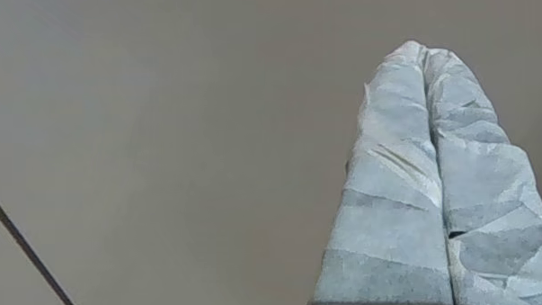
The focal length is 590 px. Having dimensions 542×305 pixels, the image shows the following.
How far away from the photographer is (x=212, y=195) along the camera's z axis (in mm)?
402

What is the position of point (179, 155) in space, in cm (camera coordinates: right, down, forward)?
(-5.3, 0.1, 36.6)

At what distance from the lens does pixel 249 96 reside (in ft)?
1.13

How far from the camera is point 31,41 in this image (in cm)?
28.6

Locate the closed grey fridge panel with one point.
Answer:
(156,38)

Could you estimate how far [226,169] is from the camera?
38.7 centimetres

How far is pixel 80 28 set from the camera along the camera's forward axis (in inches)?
11.35

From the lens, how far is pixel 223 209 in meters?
0.41

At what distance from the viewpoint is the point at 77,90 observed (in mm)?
312

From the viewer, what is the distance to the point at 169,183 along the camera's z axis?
0.38 metres
